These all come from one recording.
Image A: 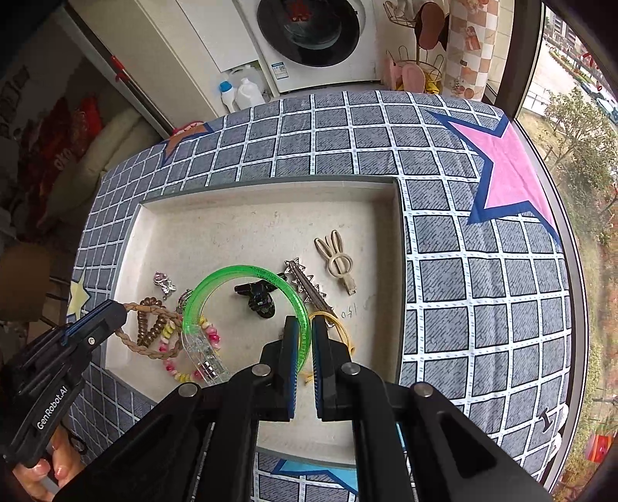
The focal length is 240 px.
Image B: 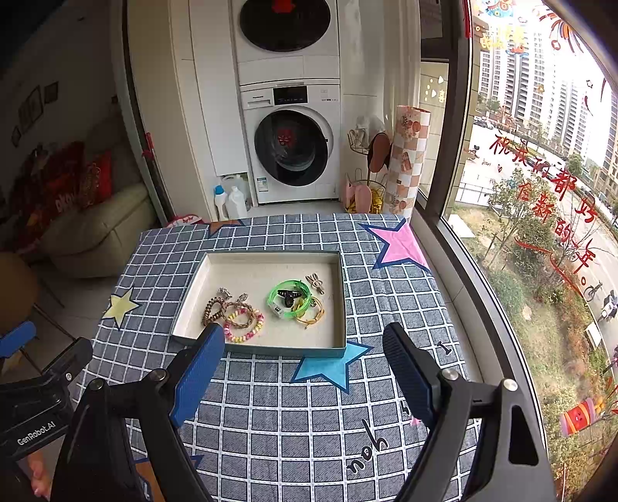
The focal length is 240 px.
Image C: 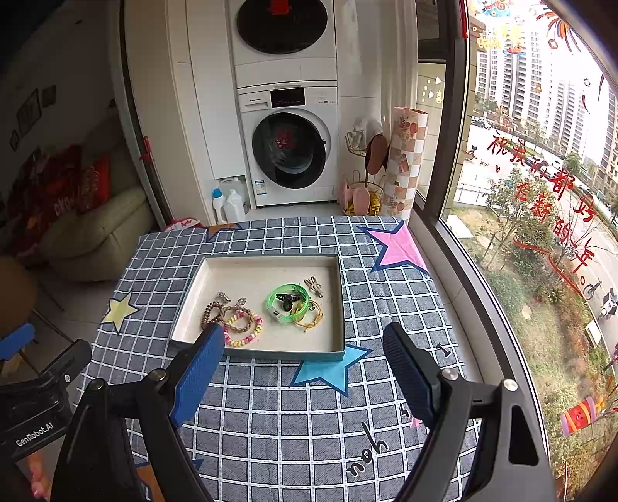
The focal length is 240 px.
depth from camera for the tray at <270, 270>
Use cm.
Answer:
49.5cm.
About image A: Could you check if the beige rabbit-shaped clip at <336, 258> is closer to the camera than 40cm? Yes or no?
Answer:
Yes.
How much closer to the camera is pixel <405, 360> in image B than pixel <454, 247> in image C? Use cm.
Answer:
98.3cm.
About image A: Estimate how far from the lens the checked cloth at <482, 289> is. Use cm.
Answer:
15.0cm.
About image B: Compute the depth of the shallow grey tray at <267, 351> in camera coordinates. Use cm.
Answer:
34.7cm.
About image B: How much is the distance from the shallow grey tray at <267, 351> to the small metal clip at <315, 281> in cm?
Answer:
16.9cm.
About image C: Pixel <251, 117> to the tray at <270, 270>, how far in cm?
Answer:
118.2cm.
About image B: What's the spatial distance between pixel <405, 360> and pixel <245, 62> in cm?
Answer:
153.2cm.
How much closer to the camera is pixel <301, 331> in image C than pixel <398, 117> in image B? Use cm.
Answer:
49.7cm.
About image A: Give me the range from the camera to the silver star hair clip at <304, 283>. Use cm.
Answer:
18.0cm.
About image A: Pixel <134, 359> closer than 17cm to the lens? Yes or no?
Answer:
No.
